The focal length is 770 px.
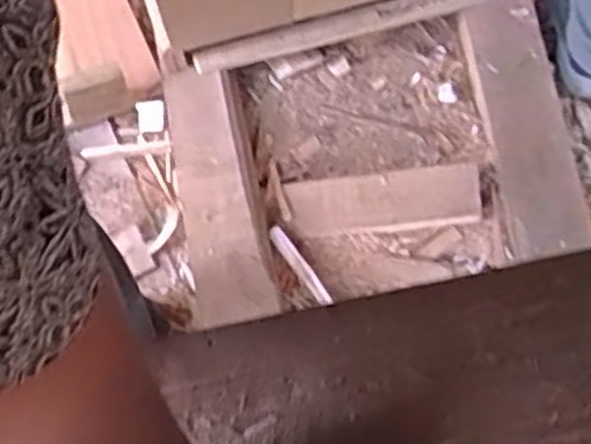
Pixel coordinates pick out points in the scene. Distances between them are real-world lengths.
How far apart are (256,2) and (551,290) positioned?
2.713 ft

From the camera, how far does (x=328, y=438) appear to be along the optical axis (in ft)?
1.542

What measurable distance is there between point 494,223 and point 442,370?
2.780 ft

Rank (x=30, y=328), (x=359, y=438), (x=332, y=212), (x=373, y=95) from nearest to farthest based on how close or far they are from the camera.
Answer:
(x=30, y=328), (x=359, y=438), (x=332, y=212), (x=373, y=95)

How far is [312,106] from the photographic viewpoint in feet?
4.539

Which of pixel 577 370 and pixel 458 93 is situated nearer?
pixel 577 370

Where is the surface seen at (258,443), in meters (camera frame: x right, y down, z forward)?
(-0.022, 0.135, 0.469)

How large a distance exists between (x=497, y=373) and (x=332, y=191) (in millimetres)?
817

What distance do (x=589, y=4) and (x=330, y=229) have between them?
2.082ft

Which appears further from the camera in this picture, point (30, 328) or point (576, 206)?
point (576, 206)

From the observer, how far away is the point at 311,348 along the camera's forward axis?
0.497 metres

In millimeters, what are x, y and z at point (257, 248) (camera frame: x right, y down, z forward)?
(-60, 43, 1220)

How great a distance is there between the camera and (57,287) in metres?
0.218

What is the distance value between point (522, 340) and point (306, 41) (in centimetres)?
93.5

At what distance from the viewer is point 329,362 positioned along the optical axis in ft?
1.622

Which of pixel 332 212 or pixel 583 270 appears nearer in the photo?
pixel 583 270

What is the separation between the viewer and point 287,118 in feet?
4.502

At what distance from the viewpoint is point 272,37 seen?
1.307 m

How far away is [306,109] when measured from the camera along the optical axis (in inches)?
54.25

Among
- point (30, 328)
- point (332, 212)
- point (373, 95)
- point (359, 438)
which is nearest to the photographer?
point (30, 328)

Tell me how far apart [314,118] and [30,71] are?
1.186 metres

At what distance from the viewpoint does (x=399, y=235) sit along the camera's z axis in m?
1.301

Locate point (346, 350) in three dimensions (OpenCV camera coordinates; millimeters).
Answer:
(33, 83, 498)
